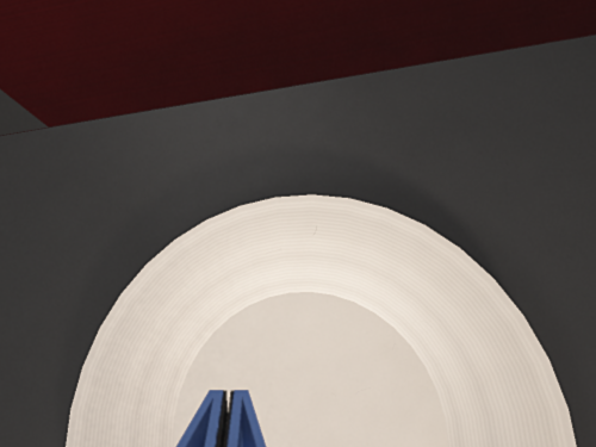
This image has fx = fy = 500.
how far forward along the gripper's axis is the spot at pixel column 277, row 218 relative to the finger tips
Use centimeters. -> Roughly 14.9 centimeters ahead of the tips.
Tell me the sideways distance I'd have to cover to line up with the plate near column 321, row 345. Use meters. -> Something like 0.034 meters right.
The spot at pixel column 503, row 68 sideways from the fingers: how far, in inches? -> That's 5.7 inches right.
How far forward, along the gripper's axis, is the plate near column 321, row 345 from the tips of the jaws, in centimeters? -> 11.8 centimeters in the pointing direction.
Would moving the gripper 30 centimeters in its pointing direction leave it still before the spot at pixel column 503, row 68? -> Nope
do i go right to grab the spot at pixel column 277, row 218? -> Yep
